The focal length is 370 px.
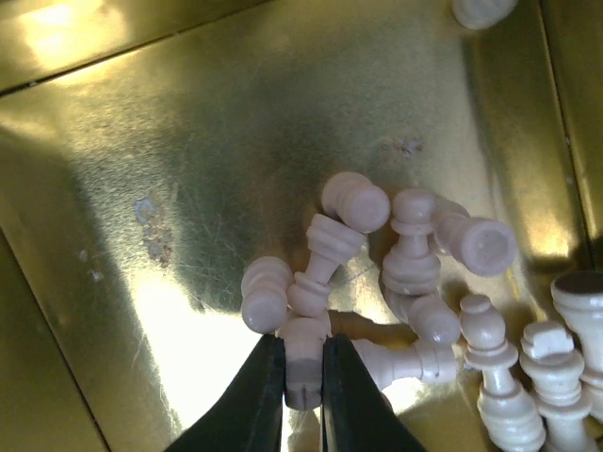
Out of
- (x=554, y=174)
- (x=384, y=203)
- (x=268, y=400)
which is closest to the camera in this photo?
(x=268, y=400)

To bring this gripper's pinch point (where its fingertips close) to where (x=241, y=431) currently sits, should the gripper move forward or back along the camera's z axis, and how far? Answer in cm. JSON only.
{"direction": "back", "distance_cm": 4.3}

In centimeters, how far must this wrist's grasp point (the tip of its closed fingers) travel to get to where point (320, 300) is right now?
1.4

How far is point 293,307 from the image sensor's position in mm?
102

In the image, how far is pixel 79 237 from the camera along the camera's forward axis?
109 millimetres

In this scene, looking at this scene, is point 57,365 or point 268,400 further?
point 57,365

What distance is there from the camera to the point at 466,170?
11.0cm

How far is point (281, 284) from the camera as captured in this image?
10.1cm

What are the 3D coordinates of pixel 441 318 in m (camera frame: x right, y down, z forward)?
(0.035, 0.024, 0.093)

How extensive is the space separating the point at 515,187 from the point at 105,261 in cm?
12.6

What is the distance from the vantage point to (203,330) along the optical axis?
11.5 centimetres

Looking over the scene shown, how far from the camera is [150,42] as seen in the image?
0.101 metres

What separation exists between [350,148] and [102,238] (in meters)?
0.078

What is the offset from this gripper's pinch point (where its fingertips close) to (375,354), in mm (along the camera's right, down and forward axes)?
(20, 5, 9)

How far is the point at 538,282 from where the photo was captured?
117 mm

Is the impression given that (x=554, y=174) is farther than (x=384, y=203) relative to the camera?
Yes

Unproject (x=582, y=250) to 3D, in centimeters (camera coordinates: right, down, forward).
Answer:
(8.9, 0.8, 11.5)

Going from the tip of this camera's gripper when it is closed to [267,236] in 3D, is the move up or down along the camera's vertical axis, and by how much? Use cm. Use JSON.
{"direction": "up", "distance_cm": 2.9}

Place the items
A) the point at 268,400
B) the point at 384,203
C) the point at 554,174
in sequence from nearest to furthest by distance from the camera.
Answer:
the point at 268,400 → the point at 384,203 → the point at 554,174

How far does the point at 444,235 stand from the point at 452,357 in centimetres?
3.6

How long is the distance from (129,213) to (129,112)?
2.9 centimetres

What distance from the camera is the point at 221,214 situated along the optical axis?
110 mm

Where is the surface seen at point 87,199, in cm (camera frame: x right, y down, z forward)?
(-6.3, -0.7, 10.7)

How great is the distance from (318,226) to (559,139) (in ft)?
0.254

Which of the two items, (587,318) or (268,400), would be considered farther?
(587,318)

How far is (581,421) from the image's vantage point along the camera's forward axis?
111 mm

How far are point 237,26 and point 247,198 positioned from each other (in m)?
0.048
